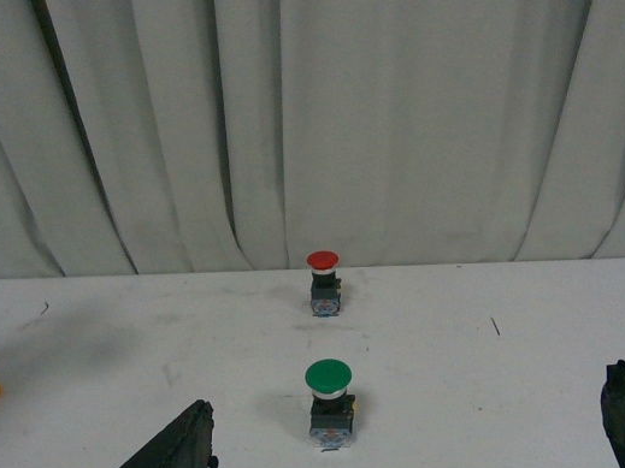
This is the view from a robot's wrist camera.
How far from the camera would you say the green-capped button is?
0.392 m
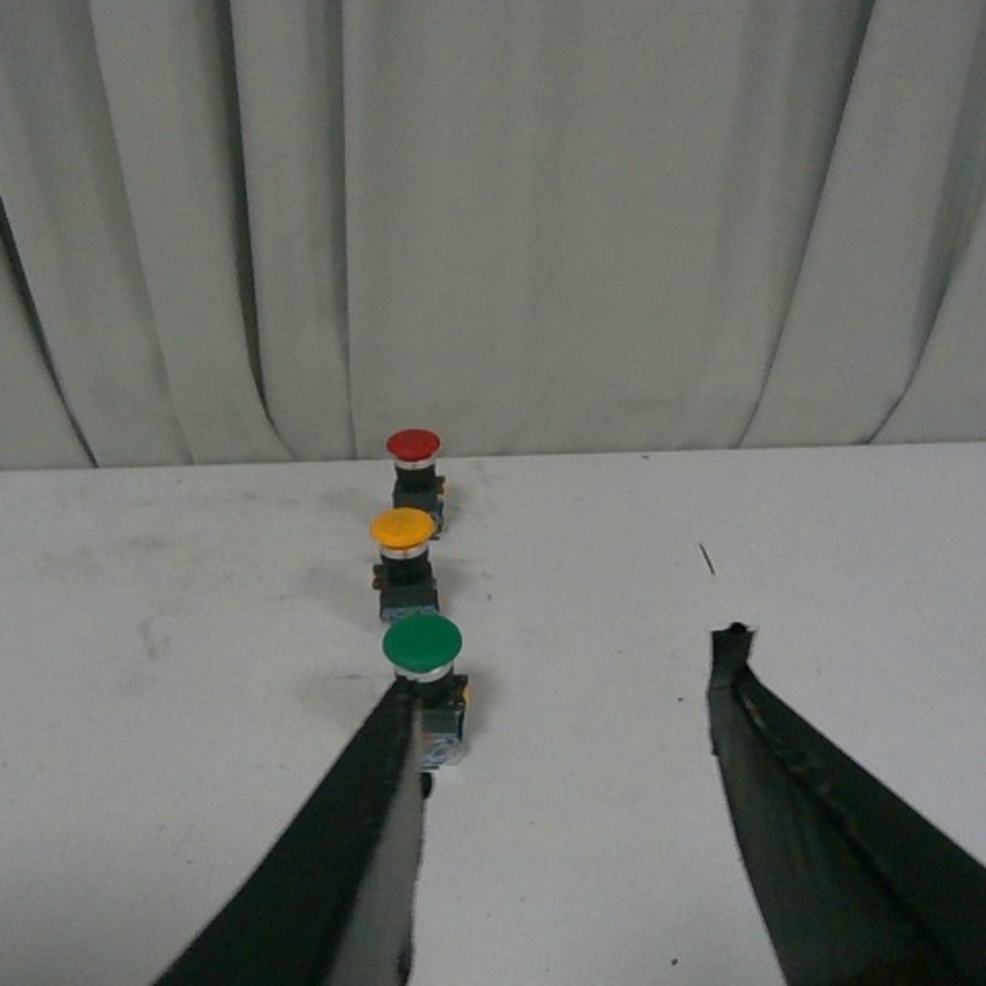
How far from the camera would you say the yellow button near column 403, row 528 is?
0.480 m
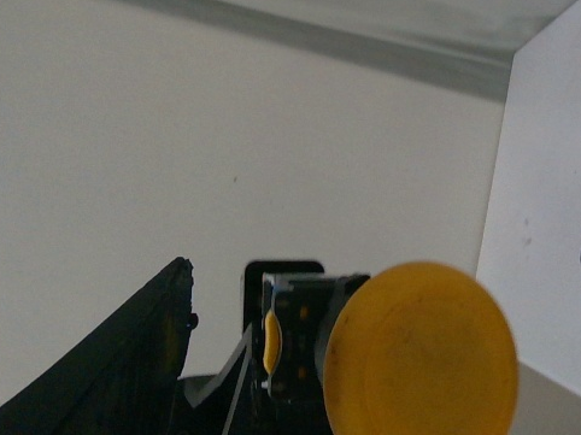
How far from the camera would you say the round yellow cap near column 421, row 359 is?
0.080 m
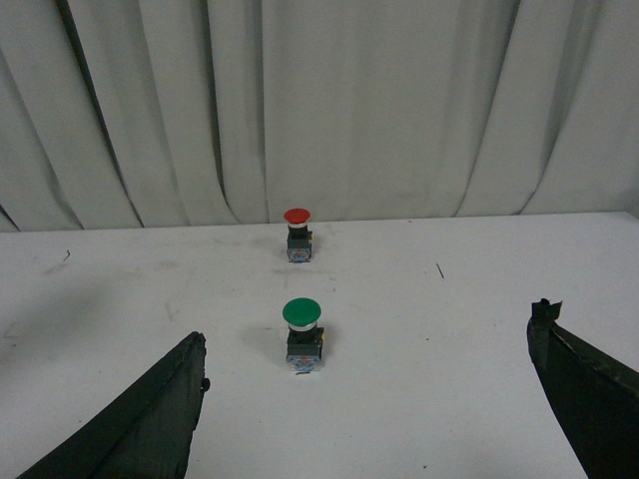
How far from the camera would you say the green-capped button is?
0.393 m
